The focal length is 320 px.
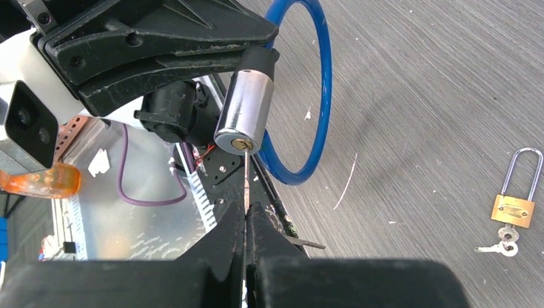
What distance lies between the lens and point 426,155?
38.1cm

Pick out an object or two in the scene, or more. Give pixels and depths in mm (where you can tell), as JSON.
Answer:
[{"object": "keyhole", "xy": [241, 144], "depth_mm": 163}, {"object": "key", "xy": [246, 171]}]

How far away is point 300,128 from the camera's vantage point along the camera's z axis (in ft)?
1.580

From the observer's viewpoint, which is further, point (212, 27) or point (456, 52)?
point (456, 52)

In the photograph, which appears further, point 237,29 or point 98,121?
point 98,121

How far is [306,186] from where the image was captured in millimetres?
449

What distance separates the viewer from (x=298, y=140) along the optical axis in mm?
477

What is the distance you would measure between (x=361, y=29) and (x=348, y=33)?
1.8 cm

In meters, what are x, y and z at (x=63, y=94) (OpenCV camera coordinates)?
(-0.130, -0.037, 0.192)

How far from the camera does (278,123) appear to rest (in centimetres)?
50.5

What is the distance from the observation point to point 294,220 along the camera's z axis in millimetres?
447

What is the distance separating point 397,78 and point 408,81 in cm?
1.4

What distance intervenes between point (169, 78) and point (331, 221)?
294mm

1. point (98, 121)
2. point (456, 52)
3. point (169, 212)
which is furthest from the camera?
point (98, 121)

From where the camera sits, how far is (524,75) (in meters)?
0.354

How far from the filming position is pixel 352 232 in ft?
1.317

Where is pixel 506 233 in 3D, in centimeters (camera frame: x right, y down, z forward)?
(22.7, 7.7, 31.9)

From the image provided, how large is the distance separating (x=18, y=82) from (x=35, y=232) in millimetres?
3062
